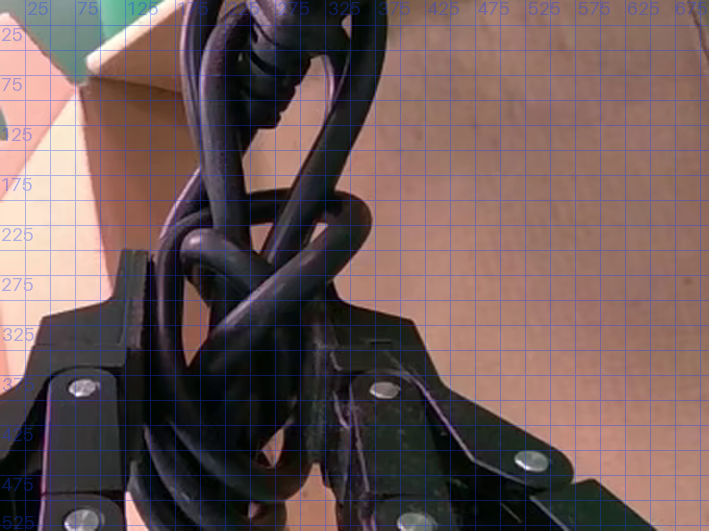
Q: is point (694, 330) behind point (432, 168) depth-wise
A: no
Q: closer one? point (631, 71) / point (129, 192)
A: point (631, 71)
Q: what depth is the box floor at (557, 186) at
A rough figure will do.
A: 10 inches
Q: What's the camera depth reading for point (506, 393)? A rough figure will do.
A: 10 inches
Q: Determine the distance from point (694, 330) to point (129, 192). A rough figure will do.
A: 7 inches
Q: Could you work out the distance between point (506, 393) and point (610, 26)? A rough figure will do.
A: 4 inches
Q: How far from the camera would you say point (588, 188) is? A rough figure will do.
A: 10 inches
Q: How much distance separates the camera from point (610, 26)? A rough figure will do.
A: 10 inches
